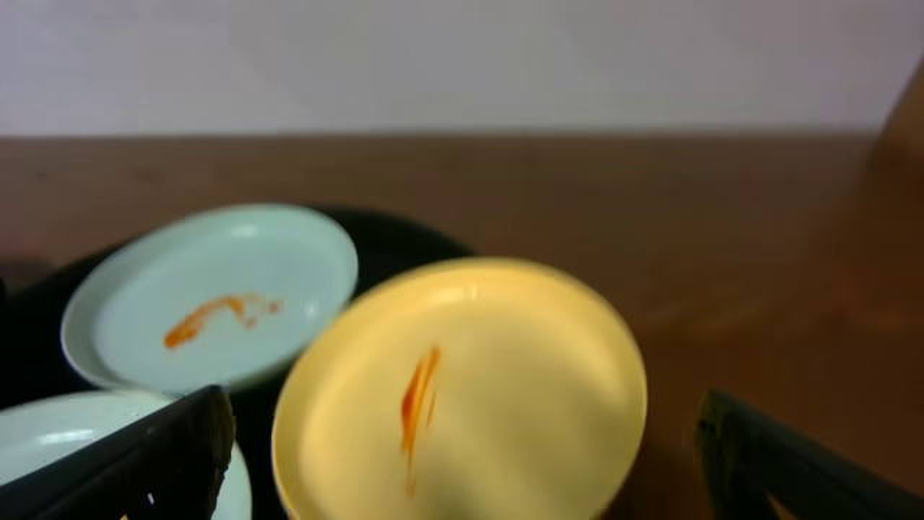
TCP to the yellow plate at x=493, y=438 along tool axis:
10 centimeters
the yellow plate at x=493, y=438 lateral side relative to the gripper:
right
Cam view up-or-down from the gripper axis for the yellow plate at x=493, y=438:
down
